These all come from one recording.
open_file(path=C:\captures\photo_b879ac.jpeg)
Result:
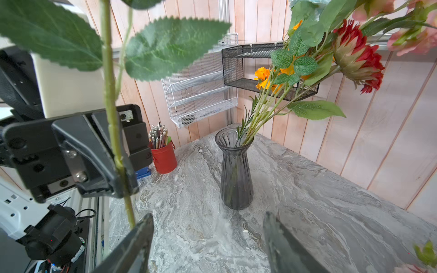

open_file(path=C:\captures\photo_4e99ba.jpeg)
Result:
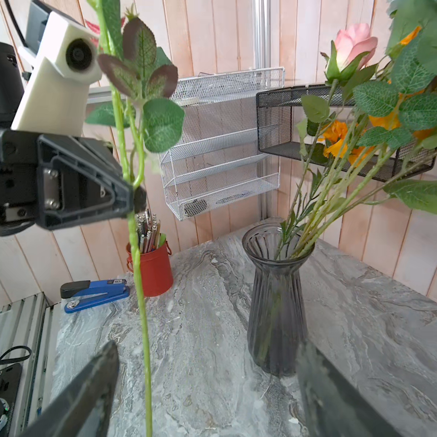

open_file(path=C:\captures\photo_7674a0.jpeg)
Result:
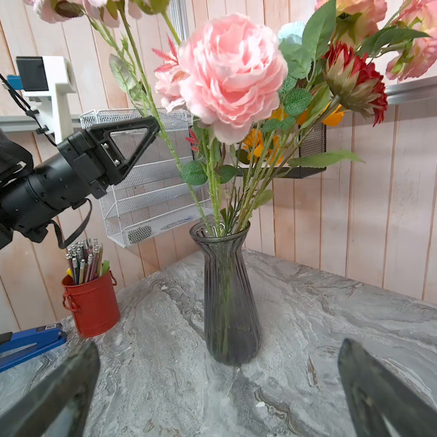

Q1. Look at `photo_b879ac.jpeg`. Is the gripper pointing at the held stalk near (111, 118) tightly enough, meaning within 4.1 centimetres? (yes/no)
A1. no

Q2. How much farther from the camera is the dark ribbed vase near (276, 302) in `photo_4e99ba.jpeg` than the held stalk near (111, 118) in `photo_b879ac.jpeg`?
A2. 26.2 centimetres

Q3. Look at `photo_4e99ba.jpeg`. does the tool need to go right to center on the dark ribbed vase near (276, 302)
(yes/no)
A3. yes

